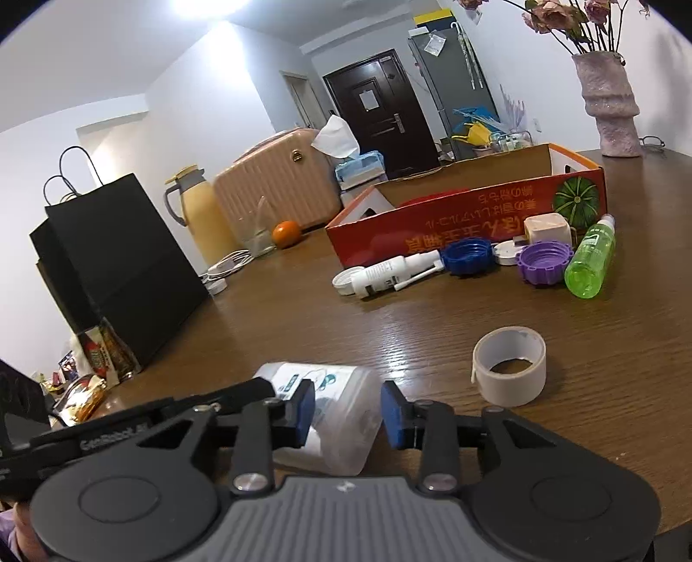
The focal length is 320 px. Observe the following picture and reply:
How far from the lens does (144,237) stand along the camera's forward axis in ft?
1.678

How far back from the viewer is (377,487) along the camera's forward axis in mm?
55

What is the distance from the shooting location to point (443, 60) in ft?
7.240

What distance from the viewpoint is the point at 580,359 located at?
15.9 centimetres

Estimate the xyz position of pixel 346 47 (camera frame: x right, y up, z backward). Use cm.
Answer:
(-0.8, 390.5, -355.7)

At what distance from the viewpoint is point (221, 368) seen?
338 mm

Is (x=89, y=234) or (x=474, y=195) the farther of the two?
(x=89, y=234)

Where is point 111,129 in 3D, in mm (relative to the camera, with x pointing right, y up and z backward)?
(-3030, 2341, -2782)

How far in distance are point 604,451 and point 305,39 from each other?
5.058 m

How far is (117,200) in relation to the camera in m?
0.467

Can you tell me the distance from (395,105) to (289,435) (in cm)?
501.0

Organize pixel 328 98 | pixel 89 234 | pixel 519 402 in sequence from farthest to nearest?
pixel 328 98
pixel 89 234
pixel 519 402

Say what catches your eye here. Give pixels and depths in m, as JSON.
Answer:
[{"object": "tape roll", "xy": [510, 365], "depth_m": 0.183}, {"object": "red box", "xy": [467, 215], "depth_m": 0.305}]

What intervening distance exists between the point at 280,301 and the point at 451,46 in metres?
3.134

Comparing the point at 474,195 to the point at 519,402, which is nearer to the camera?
the point at 519,402

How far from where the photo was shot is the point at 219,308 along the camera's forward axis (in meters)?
0.536

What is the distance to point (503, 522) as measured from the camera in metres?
0.042

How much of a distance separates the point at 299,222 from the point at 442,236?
476 millimetres
